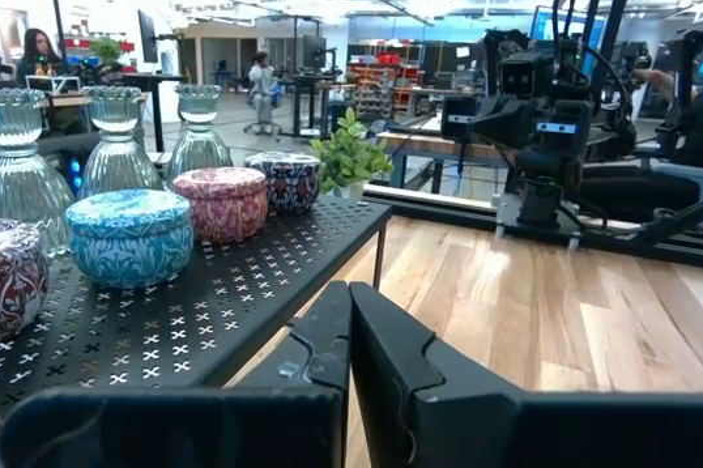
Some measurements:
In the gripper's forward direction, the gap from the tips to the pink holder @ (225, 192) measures 15.7 cm.
